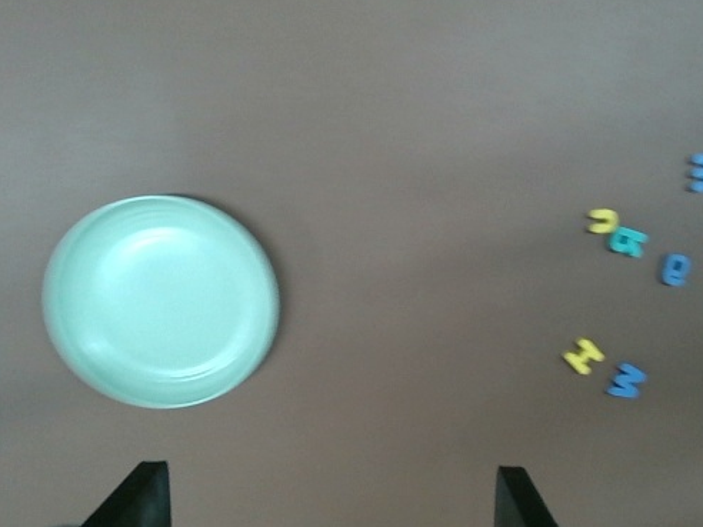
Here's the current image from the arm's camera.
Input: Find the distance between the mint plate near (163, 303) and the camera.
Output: 527 mm.
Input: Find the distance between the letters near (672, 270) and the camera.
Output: 573 mm.
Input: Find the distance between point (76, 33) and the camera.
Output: 484 mm.
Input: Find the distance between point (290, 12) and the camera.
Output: 498 mm.
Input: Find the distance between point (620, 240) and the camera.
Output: 564 mm.
